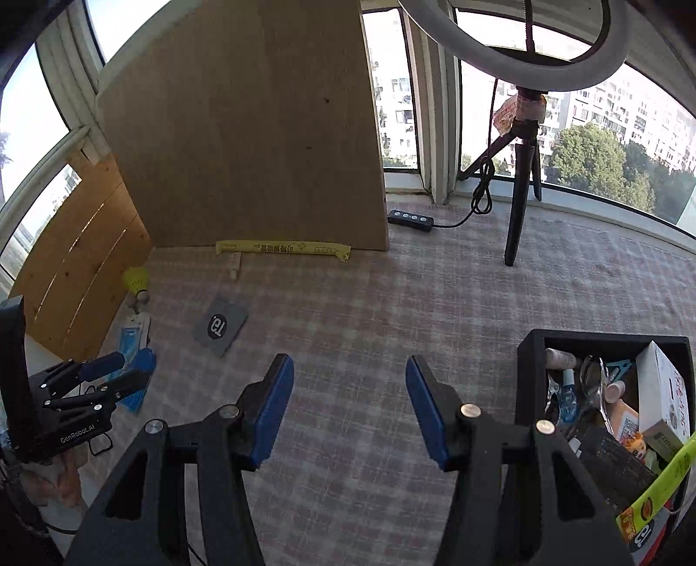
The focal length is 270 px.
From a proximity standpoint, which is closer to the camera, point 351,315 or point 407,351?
point 407,351

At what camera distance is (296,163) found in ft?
1.00

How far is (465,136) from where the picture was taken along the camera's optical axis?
342 mm

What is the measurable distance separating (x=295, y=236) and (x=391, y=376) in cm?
24.4

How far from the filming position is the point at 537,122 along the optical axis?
189mm

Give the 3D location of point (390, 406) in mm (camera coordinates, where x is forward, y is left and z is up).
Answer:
(250, -42, -118)

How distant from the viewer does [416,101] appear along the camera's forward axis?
0.30 meters

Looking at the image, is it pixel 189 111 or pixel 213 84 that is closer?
pixel 213 84

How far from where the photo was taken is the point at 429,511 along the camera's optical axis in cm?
17.9

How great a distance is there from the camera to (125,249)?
0.46 meters

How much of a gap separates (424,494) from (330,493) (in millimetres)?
92

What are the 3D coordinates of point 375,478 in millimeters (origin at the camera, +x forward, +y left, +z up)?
(210, -26, -182)

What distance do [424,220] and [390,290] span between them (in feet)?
0.40

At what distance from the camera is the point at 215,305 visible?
368 millimetres

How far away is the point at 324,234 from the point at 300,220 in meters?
0.04

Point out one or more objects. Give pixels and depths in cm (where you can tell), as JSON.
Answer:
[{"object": "ring light tripod", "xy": [522, 196]}, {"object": "black bin", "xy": [529, 375], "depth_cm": 20.5}, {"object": "blue packets", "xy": [131, 340], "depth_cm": 34.5}]

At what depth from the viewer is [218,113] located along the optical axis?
271 mm

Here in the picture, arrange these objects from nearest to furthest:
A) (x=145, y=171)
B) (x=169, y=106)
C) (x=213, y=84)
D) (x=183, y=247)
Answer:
(x=213, y=84) < (x=169, y=106) < (x=145, y=171) < (x=183, y=247)
